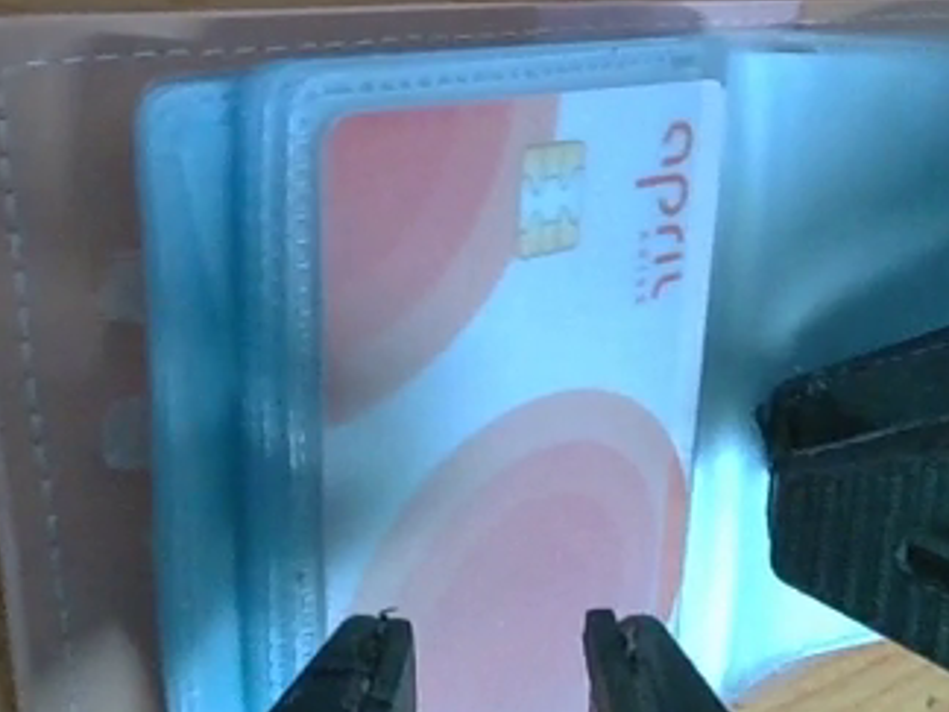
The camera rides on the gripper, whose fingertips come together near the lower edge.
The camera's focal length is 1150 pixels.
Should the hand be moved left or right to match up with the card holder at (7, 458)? left
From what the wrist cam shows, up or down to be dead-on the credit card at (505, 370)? up
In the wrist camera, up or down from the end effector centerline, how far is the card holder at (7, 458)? 1.5 cm up
